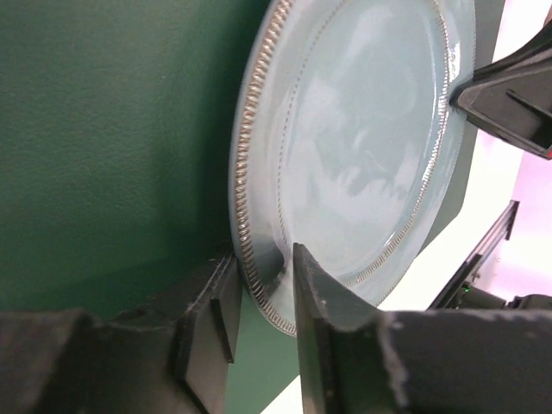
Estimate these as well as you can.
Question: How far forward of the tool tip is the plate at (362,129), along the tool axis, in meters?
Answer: 0.065 meters.

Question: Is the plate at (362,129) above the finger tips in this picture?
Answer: Yes.

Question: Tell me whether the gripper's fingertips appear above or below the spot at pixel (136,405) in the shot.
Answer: Above.

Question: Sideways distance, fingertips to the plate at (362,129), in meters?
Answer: Right: 0.048 meters.

